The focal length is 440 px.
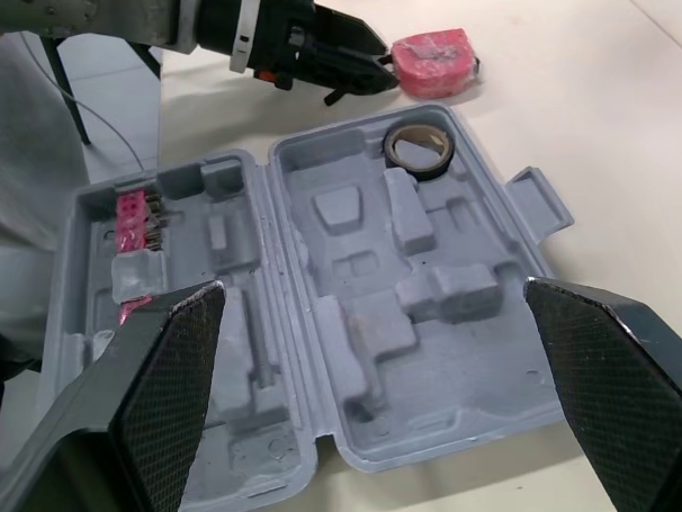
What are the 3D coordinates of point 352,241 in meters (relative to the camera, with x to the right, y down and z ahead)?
(0.007, -0.009, 0.261)

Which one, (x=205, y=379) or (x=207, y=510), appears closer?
(x=205, y=379)

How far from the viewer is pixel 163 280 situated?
0.814ft

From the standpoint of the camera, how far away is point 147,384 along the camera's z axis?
0.06 metres

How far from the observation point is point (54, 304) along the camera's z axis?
0.24 meters

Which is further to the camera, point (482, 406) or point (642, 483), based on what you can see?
point (482, 406)

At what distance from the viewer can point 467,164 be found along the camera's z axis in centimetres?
26.7

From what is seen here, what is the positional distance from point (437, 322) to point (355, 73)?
7.02 inches

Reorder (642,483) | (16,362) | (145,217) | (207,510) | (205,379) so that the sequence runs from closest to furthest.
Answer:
(642,483)
(205,379)
(207,510)
(145,217)
(16,362)

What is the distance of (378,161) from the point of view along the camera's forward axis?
28.9 centimetres

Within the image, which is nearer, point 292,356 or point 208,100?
point 292,356

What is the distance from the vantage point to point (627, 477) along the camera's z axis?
68mm

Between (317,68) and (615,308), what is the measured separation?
0.861ft

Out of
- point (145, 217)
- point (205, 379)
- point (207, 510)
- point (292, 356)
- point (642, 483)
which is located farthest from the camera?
point (145, 217)

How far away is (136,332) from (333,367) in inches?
5.86

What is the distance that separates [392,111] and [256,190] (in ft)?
0.34

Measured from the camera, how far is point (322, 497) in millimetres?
189

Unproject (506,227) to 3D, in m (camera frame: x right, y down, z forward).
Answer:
(0.091, -0.015, 0.240)

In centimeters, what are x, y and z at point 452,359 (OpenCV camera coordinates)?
(5.5, 5.1, 21.7)

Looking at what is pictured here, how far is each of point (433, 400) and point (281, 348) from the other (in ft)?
0.25

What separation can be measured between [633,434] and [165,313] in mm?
77

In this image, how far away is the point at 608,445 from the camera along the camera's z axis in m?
0.07

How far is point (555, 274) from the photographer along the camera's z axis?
24.1 centimetres
